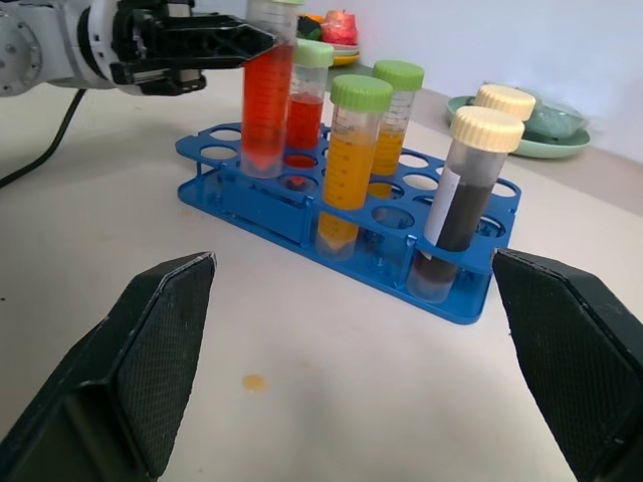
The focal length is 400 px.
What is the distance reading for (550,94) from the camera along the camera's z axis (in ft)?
1.929

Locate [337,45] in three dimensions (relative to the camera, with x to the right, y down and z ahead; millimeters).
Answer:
(32, -341, 696)

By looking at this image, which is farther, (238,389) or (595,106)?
(595,106)

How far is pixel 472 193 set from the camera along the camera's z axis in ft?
0.689

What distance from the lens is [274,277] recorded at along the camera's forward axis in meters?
0.257

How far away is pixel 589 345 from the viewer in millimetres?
66

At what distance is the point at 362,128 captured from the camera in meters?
0.221

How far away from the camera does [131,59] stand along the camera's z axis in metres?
0.244

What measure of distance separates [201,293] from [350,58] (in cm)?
72.8

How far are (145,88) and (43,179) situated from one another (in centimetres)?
12.1

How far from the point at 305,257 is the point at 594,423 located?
0.722 ft

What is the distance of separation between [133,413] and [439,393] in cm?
17.1

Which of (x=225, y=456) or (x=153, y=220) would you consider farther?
(x=153, y=220)

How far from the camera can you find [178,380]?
77mm

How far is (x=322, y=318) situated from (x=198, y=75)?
188 millimetres

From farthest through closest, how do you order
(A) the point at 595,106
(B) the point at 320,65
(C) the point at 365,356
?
(A) the point at 595,106 > (B) the point at 320,65 > (C) the point at 365,356

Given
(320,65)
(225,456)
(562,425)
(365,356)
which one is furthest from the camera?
(320,65)

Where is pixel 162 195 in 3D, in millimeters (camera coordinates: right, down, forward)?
(-126, -36, 320)

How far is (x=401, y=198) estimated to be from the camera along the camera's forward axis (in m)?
0.275

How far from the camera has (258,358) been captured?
204 millimetres

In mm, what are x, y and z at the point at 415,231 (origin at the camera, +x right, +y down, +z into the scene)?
(58, -5, 240)

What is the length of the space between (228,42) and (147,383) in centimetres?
21.4

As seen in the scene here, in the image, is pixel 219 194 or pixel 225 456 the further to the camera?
pixel 219 194
